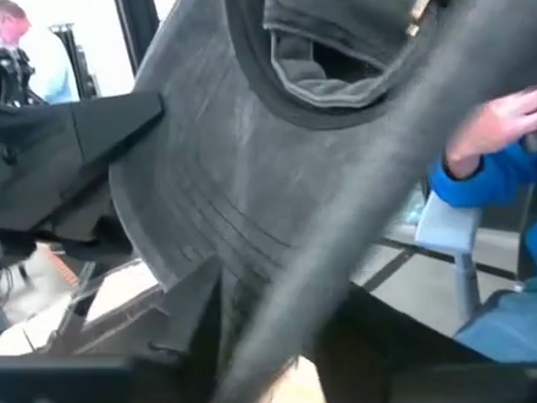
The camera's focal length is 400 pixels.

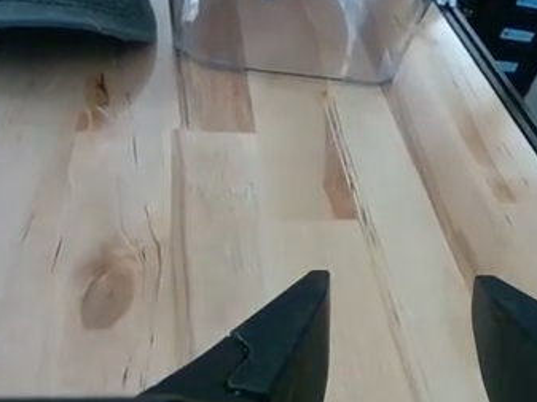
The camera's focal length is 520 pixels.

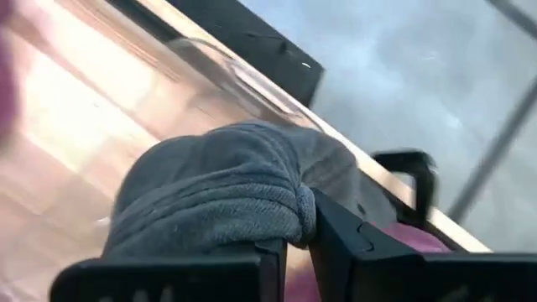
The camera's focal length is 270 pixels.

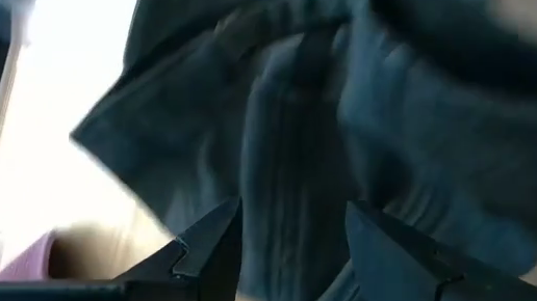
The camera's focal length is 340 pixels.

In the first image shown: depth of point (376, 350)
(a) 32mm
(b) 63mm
(b) 63mm
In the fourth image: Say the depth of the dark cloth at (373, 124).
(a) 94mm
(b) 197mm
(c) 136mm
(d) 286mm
(c) 136mm
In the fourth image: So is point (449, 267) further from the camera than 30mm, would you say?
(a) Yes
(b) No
(a) Yes
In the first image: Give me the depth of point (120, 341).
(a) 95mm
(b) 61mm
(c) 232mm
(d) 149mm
(b) 61mm
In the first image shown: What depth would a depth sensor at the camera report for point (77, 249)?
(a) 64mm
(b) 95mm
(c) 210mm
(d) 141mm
(c) 210mm
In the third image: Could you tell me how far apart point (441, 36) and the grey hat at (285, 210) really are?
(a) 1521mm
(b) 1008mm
(a) 1521mm
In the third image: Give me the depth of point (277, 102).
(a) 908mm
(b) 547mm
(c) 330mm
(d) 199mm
(c) 330mm
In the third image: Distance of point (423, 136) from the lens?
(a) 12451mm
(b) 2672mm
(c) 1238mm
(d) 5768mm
(c) 1238mm
